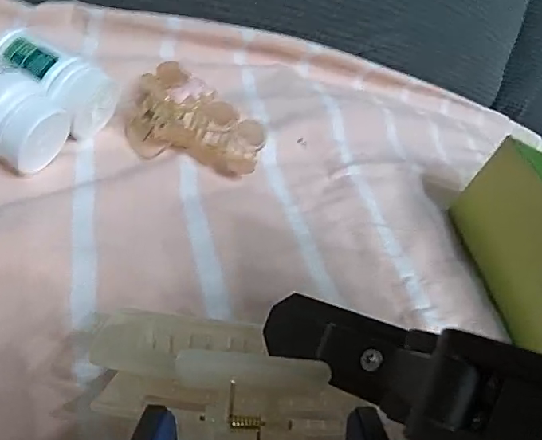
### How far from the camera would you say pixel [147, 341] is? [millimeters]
Close to 140 mm.

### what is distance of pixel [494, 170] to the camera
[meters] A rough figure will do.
It's 0.28 m away.

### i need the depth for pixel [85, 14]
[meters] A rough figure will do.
Approximately 0.30 m.

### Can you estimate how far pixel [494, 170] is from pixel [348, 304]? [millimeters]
My estimate is 139 mm.

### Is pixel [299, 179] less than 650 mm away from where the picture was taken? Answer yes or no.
yes

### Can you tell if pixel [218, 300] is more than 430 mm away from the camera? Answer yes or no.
no

